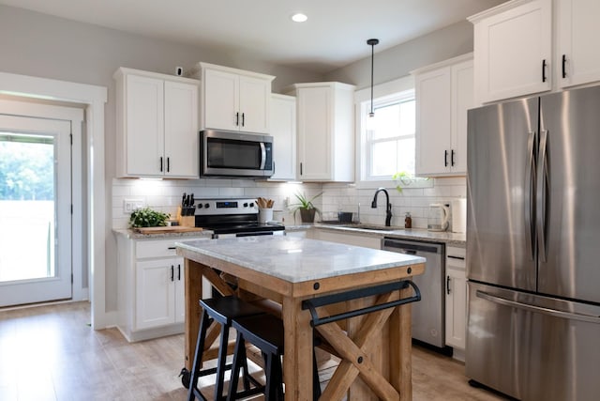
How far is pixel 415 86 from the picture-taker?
3740 millimetres

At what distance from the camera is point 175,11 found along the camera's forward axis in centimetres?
347

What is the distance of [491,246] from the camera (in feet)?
8.44

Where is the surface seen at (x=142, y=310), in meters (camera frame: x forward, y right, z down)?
(3.45, -1.34, 0.93)

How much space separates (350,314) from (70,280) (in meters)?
4.19

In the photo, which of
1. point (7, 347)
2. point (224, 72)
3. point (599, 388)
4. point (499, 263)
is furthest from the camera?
point (224, 72)

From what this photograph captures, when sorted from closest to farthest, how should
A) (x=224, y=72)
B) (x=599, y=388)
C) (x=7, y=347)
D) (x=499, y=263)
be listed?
(x=599, y=388), (x=499, y=263), (x=7, y=347), (x=224, y=72)

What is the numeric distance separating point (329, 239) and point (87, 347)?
239 cm

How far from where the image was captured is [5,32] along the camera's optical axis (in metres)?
3.39

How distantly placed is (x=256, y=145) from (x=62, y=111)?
7.36ft

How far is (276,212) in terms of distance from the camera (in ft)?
15.9

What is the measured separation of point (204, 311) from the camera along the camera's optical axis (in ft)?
7.38

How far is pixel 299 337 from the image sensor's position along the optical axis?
161 cm

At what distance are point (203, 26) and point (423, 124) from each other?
2209 mm

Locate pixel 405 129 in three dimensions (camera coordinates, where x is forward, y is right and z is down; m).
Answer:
(4.32, 1.12, -0.76)

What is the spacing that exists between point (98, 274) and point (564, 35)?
4068 mm

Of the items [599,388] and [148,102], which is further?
[148,102]

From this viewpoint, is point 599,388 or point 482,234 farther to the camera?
point 482,234

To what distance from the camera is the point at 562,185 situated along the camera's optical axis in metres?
2.23

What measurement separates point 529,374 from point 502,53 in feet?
6.65

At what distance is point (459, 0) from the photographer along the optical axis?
3260mm

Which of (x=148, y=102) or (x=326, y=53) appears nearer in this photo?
(x=148, y=102)

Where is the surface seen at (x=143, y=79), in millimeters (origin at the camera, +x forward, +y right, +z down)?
(3697, -1416, -1097)
